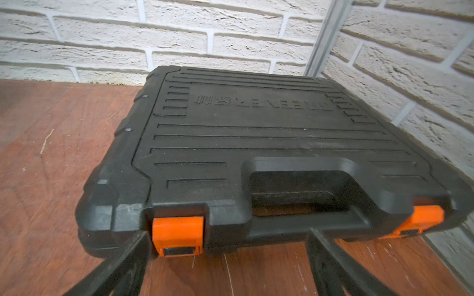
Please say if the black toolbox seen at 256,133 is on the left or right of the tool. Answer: right
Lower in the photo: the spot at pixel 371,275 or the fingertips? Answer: the spot at pixel 371,275
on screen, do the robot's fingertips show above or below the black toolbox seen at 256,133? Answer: below
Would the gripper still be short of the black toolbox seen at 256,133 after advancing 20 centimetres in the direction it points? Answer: no
